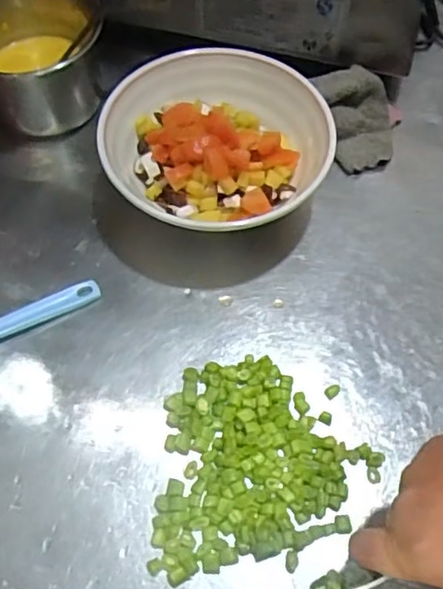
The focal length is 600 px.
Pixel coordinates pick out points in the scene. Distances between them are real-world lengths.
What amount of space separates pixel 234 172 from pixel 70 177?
0.600 feet

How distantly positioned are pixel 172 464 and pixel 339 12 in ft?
1.440

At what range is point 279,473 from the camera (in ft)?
1.433

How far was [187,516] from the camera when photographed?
1.392 ft

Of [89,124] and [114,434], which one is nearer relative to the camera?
[114,434]

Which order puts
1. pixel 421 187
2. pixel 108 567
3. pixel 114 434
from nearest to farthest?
1. pixel 108 567
2. pixel 114 434
3. pixel 421 187

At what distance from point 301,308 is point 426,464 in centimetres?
21.0

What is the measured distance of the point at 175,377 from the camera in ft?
1.567

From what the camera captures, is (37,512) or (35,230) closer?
(37,512)

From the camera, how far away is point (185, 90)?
0.550m

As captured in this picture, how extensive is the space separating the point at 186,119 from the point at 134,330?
189 millimetres

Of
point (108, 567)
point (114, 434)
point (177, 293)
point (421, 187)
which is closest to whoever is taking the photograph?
point (108, 567)

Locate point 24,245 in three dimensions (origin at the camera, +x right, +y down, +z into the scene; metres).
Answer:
(-0.178, -0.044, 0.536)

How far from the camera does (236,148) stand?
50.0 centimetres

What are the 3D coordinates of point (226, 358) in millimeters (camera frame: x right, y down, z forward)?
(4, 52, 485)

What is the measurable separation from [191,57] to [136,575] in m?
0.429

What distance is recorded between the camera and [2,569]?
411 millimetres

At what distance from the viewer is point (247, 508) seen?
423mm

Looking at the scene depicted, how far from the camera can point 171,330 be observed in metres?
0.500

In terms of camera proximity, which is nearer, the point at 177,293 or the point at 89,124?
the point at 177,293

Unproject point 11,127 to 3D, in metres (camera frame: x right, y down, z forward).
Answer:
(-0.216, -0.173, 0.613)

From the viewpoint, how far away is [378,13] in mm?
564

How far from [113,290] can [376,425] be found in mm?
242
